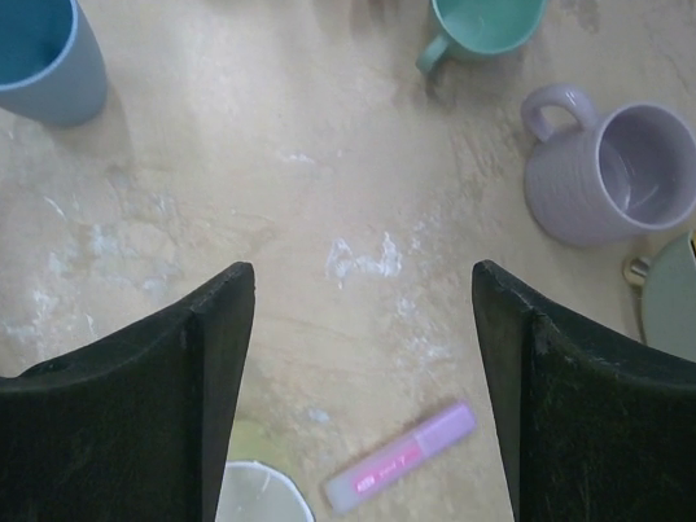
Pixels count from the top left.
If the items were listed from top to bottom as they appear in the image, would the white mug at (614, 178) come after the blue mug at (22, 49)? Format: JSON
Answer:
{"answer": "yes"}
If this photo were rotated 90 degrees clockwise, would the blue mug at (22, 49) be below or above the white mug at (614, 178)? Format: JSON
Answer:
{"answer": "above"}
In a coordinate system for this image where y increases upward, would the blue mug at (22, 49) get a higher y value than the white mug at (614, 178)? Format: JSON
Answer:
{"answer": "yes"}
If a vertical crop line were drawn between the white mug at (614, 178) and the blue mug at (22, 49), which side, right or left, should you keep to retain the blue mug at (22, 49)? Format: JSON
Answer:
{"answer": "left"}
